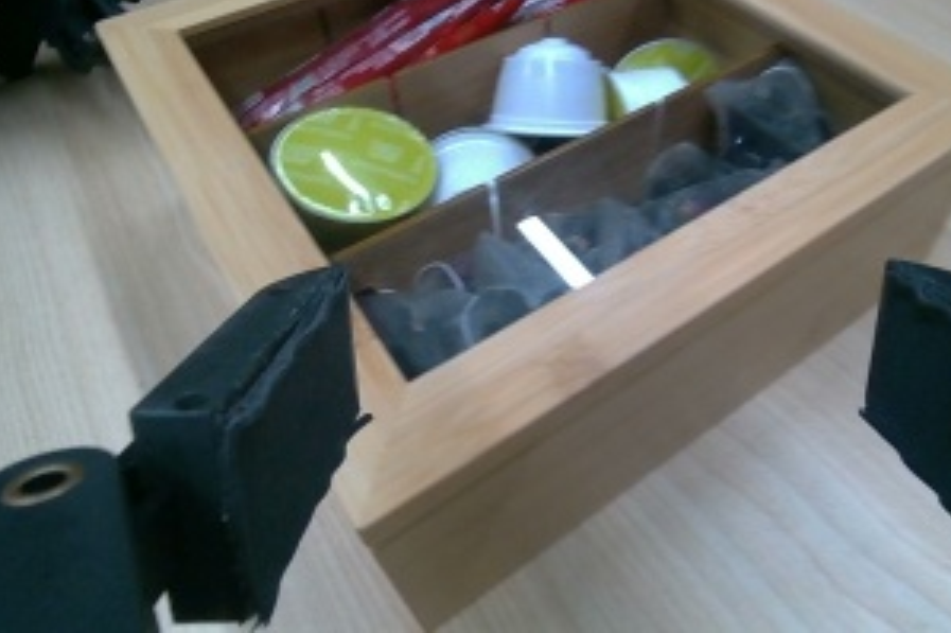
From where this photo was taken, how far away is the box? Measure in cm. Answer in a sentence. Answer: Measured from the camera, the box is 15.0cm away.
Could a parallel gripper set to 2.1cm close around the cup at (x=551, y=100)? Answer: no
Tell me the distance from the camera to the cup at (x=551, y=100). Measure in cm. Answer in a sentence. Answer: Looking through the camera, the cup at (x=551, y=100) is about 25.4cm away.
